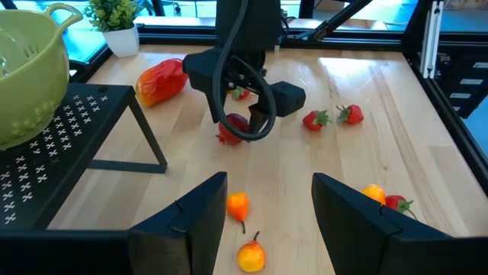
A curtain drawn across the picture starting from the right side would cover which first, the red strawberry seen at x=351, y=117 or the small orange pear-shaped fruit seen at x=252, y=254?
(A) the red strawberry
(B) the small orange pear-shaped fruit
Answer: (A)
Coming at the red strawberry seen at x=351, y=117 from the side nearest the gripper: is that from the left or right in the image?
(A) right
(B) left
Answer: (B)
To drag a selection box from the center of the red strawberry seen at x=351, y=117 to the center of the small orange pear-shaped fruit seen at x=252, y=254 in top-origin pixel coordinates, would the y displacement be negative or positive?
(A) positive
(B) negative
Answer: (A)
